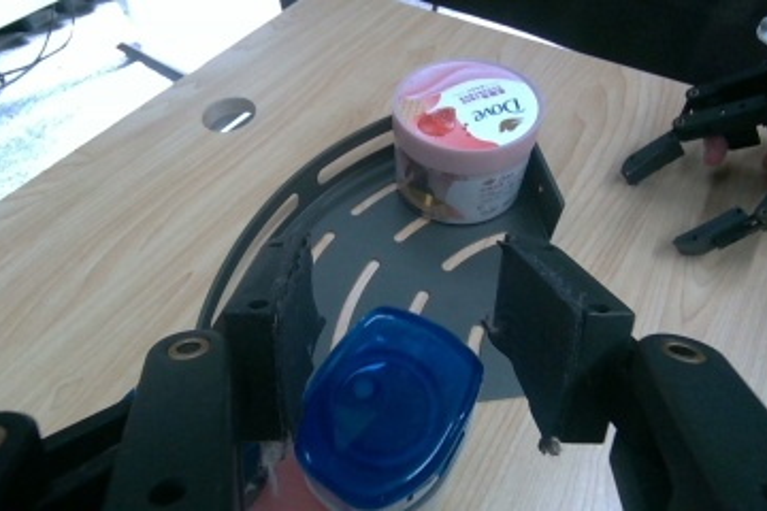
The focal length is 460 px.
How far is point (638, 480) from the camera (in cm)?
6.5
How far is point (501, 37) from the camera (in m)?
0.468
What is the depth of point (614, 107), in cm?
39.6
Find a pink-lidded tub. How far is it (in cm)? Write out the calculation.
Pixel: (465, 103)
Edge pixels: (466, 60), (466, 222)
Apparent size = 222 − 60 = 162 px
Physical size ≈ 11.2 cm
Depth = focal length × physical size / apparent size = 460 × 11.2 / 162 = 31.8 cm
